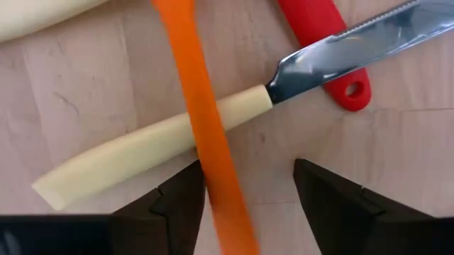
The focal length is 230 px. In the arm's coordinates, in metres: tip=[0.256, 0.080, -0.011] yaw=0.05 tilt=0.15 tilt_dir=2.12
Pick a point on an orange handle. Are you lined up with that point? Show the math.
Orange handle: pixel (202, 121)
Where the gripper would land: (249, 167)
Offset right in the picture ≈ -0.019 m
Offset up in the picture ≈ 0.026 m
Picture right, in the arm's axes = (cos(yaw), sin(yaw)) = (cos(0.05), sin(0.05)) = (0.999, 0.050)
Picture up, in the arm's axes = (-sin(yaw), cos(yaw)) = (-0.050, 0.999)
Move = offset right × picture right + offset up × picture up = -0.019 × (0.999, 0.050) + 0.026 × (-0.050, 0.999) = (-0.020, 0.025) m
Target = tip + move = (0.256, 0.080) + (-0.020, 0.025) = (0.236, 0.105) m
Distance to move = √((-0.020)² + 0.025²) = 0.032 m
Lined up (within 0.02 m)? 0.032 ≥ 0.02, so no
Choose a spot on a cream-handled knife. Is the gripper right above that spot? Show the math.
Cream-handled knife: pixel (142, 153)
Where the gripper would land: (249, 167)
Offset right in the picture ≈ -0.043 m
Offset up in the picture ≈ 0.012 m
Picture right, in the arm's axes = (cos(yaw), sin(yaw)) = (cos(0.05), sin(0.05)) = (0.999, 0.050)
Picture up, in the arm's axes = (-sin(yaw), cos(yaw)) = (-0.050, 0.999)
Move = offset right × picture right + offset up × picture up = -0.043 × (0.999, 0.050) + 0.012 × (-0.050, 0.999) = (-0.044, 0.010) m
Target = tip + move = (0.256, 0.080) + (-0.044, 0.010) = (0.212, 0.090) m
Distance to move = √((-0.044)² + 0.010²) = 0.045 m
Lined up (within 0.02 m)? 0.045 ≥ 0.02, so no
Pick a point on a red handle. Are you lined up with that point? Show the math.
Red handle: pixel (313, 21)
Where the gripper would land: (249, 167)
Offset right in the picture ≈ 0.022 m
Offset up in the picture ≈ 0.062 m
Picture right, in the arm's axes = (cos(yaw), sin(yaw)) = (cos(0.05), sin(0.05)) = (0.999, 0.050)
Picture up, in the arm's axes = (-sin(yaw), cos(yaw)) = (-0.050, 0.999)
Move = offset right × picture right + offset up × picture up = 0.022 × (0.999, 0.050) + 0.062 × (-0.050, 0.999) = (0.019, 0.063) m
Target = tip + move = (0.256, 0.080) + (0.019, 0.063) = (0.275, 0.143) m
Distance to move = √(0.019² + 0.063²) = 0.066 m
Lined up (within 0.02 m)? 0.066 ≥ 0.02, so no
